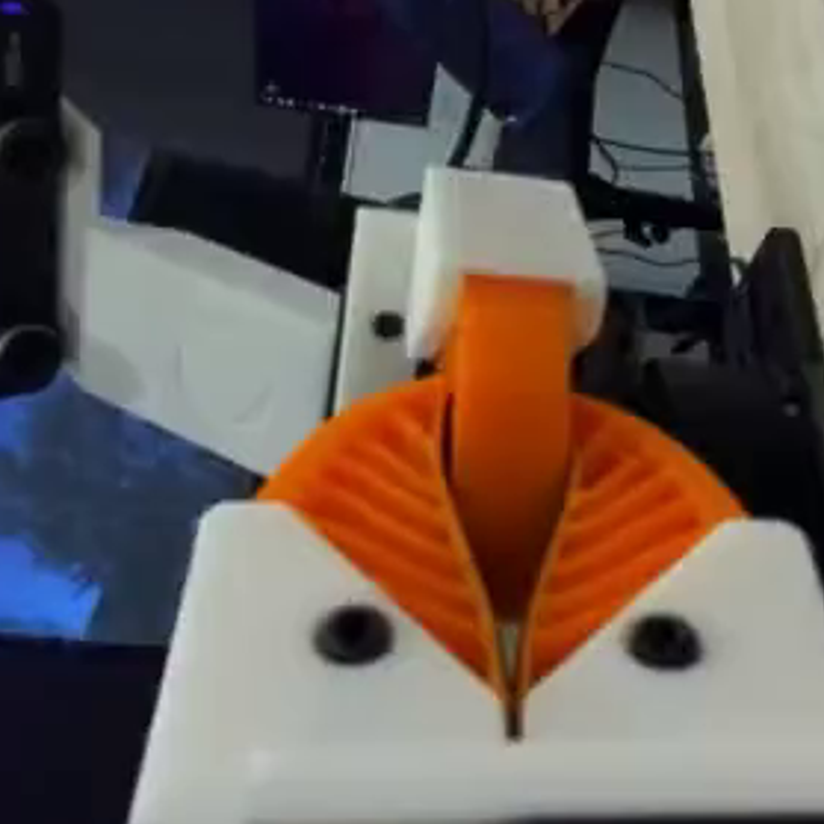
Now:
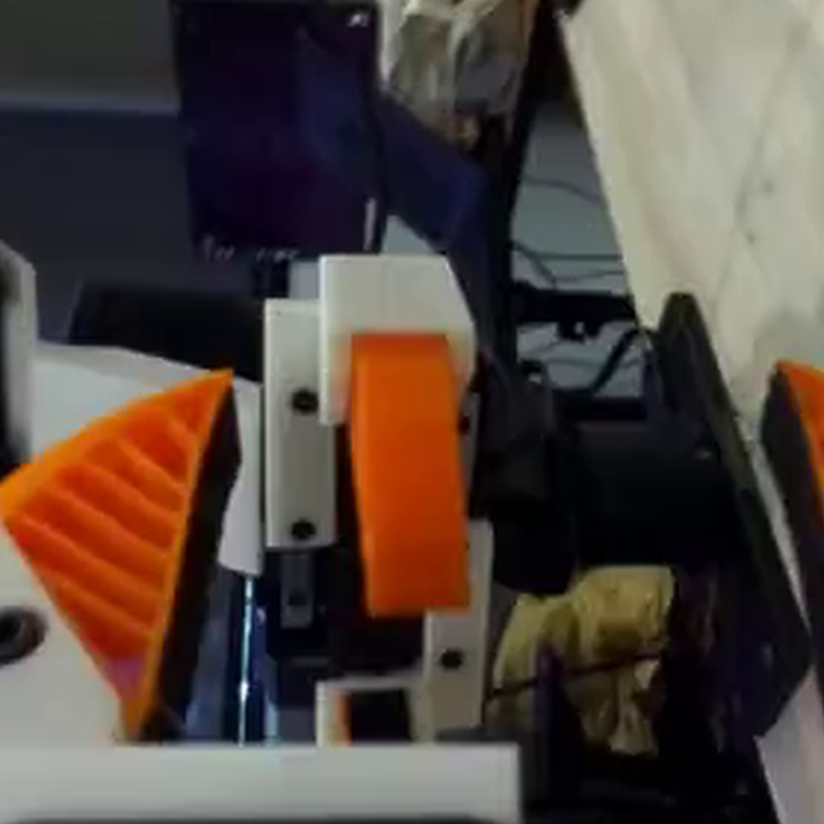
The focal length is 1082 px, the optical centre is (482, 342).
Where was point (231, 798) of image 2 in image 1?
on the gripper
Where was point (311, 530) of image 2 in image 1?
hidden
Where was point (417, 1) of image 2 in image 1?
out of view
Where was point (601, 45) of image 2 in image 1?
out of view
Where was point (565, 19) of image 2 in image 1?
out of view
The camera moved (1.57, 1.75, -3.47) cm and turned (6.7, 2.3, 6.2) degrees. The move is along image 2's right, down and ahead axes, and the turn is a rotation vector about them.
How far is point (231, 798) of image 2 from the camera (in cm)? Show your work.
Same point in image 1: it moves with the camera, so can't triangulate
Estimated depth ≈ 11.7 cm
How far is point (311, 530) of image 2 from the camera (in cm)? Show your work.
Same point in image 1: hidden, so can't triangulate
Estimated depth ≈ 31.4 cm
